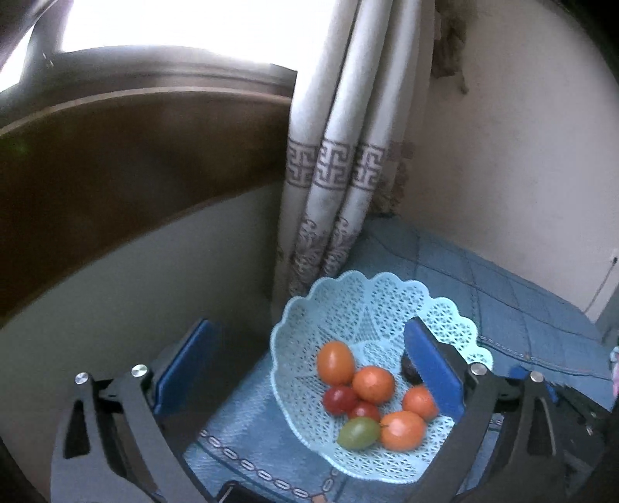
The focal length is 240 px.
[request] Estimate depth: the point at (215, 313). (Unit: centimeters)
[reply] That's 28.0cm.
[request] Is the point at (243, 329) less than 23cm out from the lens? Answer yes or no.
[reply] no
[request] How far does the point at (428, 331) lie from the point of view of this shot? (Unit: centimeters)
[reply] The camera is 9.0cm from the point at (428, 331).
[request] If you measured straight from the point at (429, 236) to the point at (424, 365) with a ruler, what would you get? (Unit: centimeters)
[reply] Roughly 49.0cm in a straight line.
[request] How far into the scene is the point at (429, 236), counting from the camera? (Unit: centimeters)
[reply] Roughly 50.3cm from the viewpoint.
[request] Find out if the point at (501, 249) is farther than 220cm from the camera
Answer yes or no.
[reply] no
